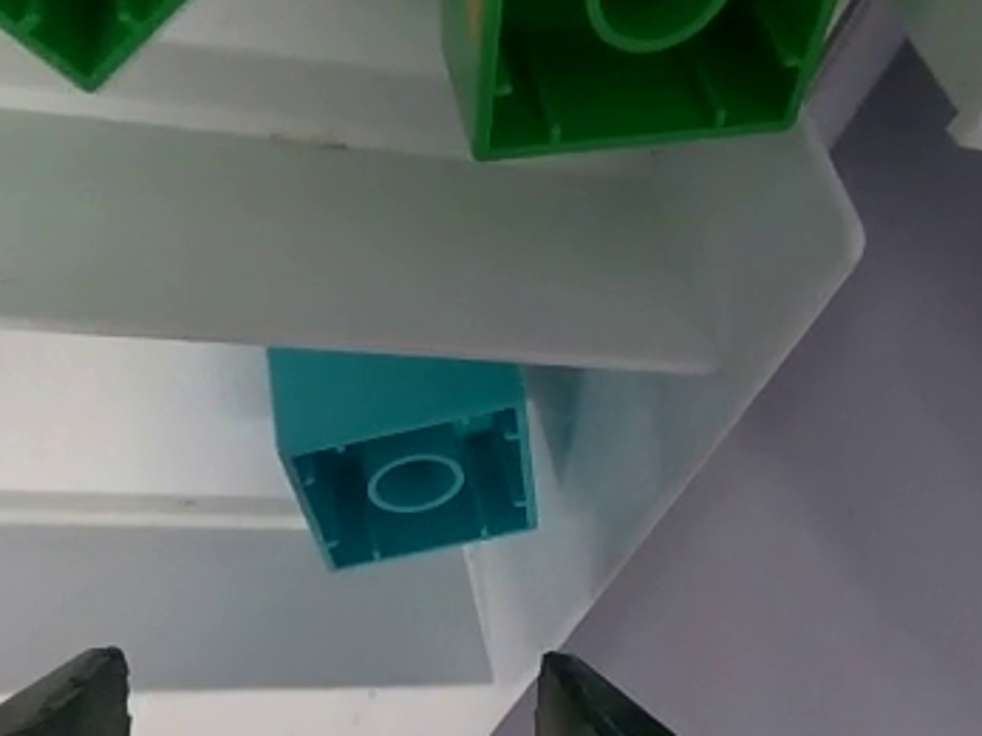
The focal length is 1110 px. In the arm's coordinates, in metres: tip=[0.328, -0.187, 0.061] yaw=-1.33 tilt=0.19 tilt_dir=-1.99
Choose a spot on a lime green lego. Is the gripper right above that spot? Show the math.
Lime green lego: pixel (632, 1)
Going straight down, the gripper lands at: (311, 560)
Error right in the image ≈ 0.034 m
Error up in the image ≈ 0.078 m
Image right, in the arm's axes = (cos(yaw), sin(yaw)) = (cos(-1.33), sin(-1.33)) = (0.238, -0.971)
Image up, in the arm's axes = (-sin(yaw), cos(yaw)) = (0.971, 0.238)
Move = error right * image right + error up * image up = 0.034 * (0.238, -0.971) + 0.078 * (0.971, 0.238) = (0.084, -0.014) m
Goal = tip + move = (0.328, -0.187) + (0.084, -0.014) = (0.412, -0.201) m
Length of the move = sqrt(0.084^2 + (-0.014)^2) = 0.085 m
Lined up (within 0.02 m)? 0.085 >= 0.02, so no
